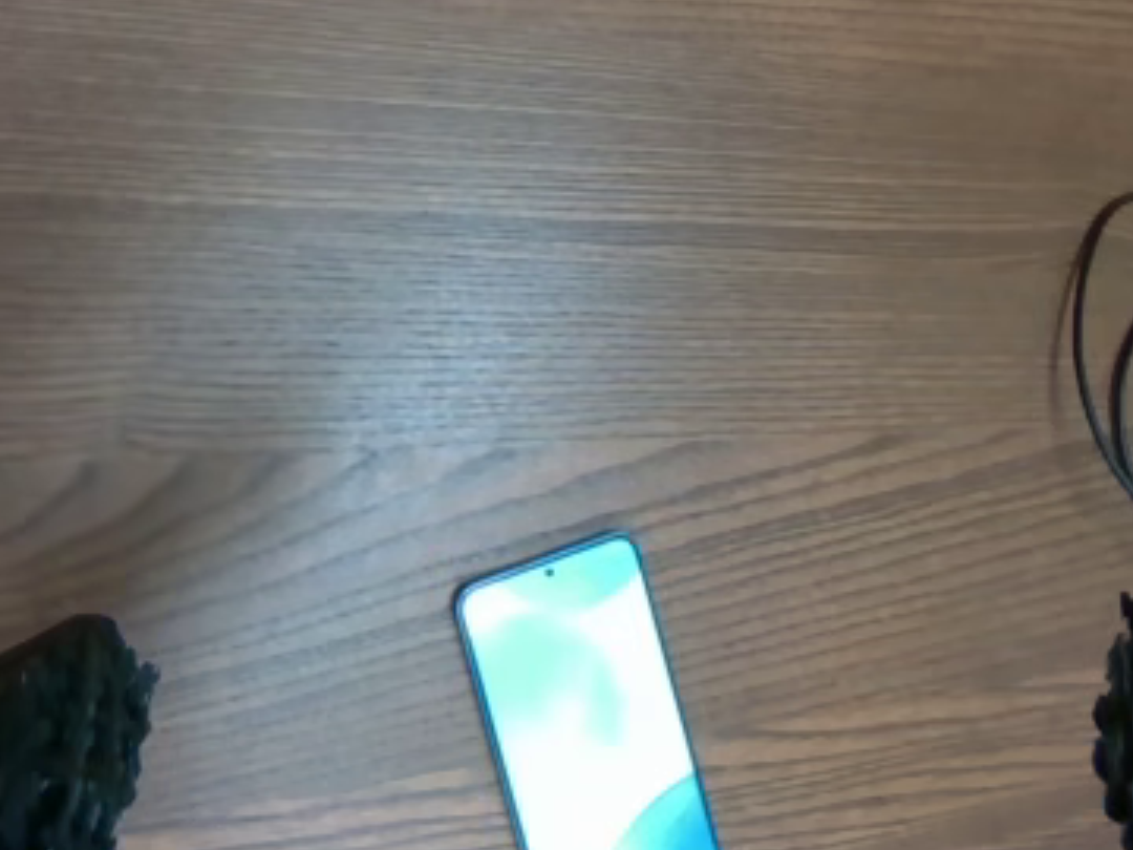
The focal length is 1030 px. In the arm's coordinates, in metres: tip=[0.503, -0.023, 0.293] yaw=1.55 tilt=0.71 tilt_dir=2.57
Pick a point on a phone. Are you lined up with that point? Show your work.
Phone: pixel (555, 618)
Spot straight below the gripper: (286, 498)
Gap right in the picture ≈ 0.099 m
Gap up in the picture ≈ -0.046 m
Picture right, in the arm's axes = (cos(yaw), sin(yaw)) = (cos(1.55), sin(1.55)) = (0.021, 1.000)
Picture up, in the arm's axes = (-sin(yaw), cos(yaw)) = (-1.000, 0.021)
Move = gap right · picture right + gap up · picture up = 0.099 · (0.021, 1.000) + (-0.046) · (-1.000, 0.021) = (0.048, 0.098) m
Goal = tip + move = (0.503, -0.023) + (0.048, 0.098) = (0.551, 0.075) m
Length of the move = √(0.048² + 0.098²) = 0.109 m
Lined up (within 0.02 m)? 0.109 ≥ 0.02, so no
